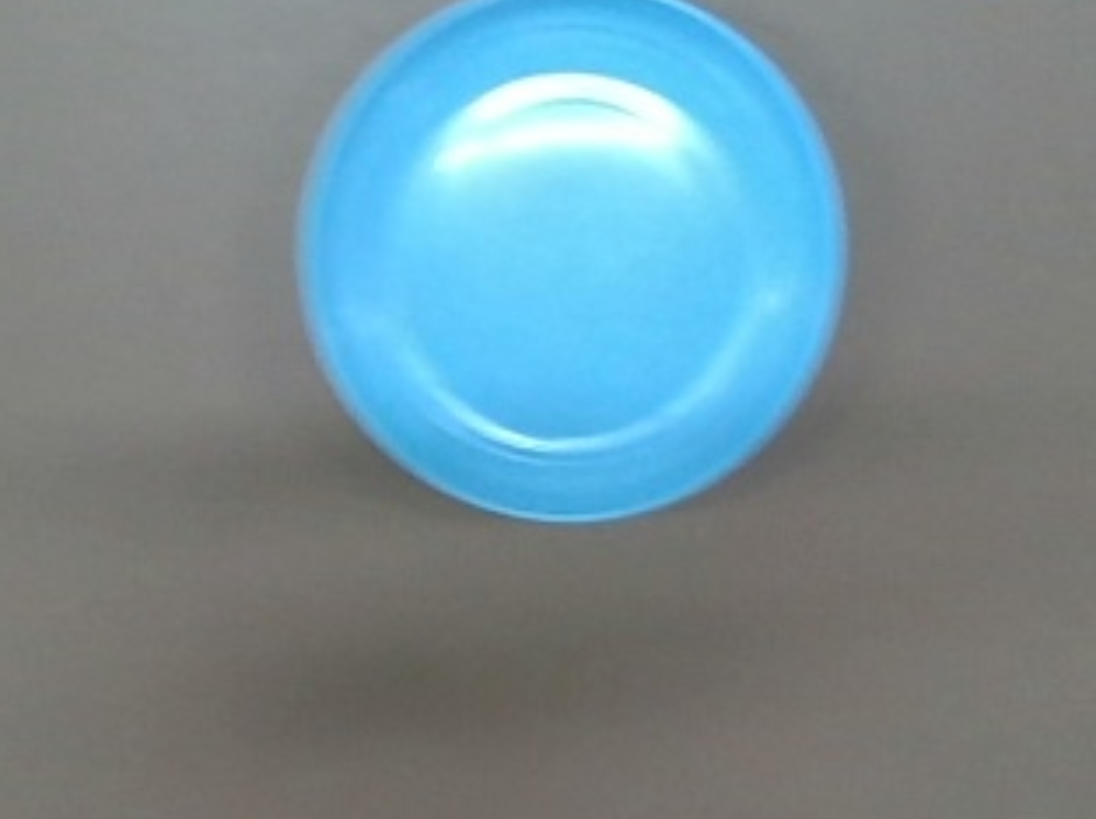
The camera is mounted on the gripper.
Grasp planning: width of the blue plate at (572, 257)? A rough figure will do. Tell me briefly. 198 millimetres
